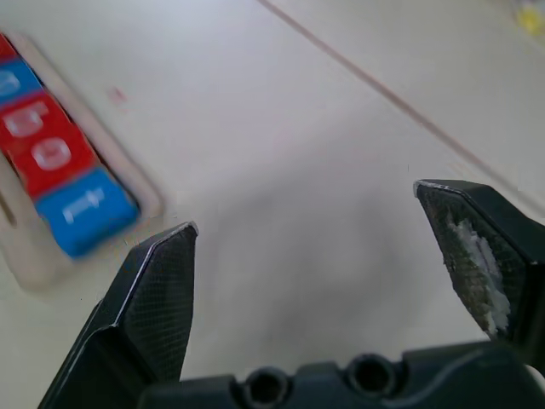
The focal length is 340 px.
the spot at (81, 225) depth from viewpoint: 123 millimeters
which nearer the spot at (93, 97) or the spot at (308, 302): the spot at (308, 302)
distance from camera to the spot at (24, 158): 131 millimeters
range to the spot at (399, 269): 132 millimeters
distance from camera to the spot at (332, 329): 119 millimeters
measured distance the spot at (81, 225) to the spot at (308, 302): 89 millimeters
